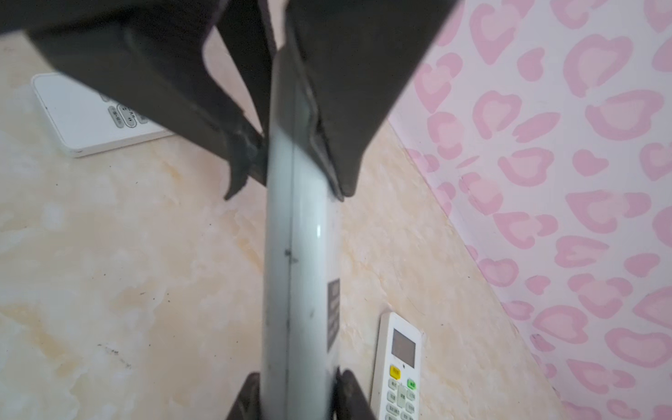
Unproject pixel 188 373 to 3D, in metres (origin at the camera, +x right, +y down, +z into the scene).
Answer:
(-0.101, 0.105, 0.197)

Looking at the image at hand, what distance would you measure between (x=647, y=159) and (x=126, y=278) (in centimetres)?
58.9

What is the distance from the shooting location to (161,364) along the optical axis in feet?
0.616

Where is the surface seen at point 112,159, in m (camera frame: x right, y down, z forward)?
(-0.167, -0.035, 0.209)

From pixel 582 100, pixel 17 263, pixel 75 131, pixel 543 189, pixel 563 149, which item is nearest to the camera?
pixel 17 263

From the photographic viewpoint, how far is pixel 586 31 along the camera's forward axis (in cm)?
41.6

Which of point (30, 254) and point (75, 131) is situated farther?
point (75, 131)

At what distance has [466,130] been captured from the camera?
51.7cm

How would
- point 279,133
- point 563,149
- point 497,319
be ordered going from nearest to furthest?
1. point 279,133
2. point 563,149
3. point 497,319

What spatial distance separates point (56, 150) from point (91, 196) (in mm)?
37

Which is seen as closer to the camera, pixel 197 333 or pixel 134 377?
pixel 134 377

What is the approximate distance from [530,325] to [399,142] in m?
0.391

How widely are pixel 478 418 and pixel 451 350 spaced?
8.0cm

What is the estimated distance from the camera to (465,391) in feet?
1.345

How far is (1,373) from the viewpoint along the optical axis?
136mm

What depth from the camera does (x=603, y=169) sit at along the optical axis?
1.516 feet

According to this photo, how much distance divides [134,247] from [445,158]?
1.595 ft

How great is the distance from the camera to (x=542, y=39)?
0.435 meters

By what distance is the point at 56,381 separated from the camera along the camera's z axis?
150mm

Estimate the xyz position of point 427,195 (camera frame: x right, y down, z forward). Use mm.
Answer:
(144, -21, 526)

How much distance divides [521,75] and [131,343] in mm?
533

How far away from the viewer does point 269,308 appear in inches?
2.65

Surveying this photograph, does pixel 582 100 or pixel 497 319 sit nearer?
pixel 582 100
